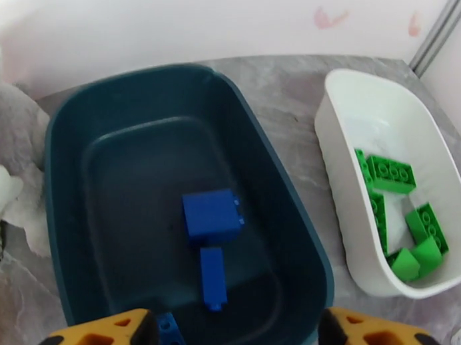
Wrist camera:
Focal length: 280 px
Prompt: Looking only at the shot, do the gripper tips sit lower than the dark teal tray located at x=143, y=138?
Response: yes

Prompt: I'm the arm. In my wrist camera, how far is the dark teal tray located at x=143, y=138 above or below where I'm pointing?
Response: 0.5 centimeters up

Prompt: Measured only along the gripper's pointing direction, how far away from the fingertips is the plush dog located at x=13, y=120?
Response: about 8.5 centimeters

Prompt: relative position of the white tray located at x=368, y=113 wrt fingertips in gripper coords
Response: 16.6 centimeters to the right / 1.6 centimeters up / 27.4 centimeters forward

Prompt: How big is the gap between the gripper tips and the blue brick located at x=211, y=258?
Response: about 9.9 centimeters

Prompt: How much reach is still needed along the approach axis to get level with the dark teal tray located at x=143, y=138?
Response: about 19.2 centimeters

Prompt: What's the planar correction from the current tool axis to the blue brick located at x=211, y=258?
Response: 2.1 centimeters to the left / 4.6 centimeters down

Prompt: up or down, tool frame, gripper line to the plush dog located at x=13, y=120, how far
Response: 6.0 centimeters up

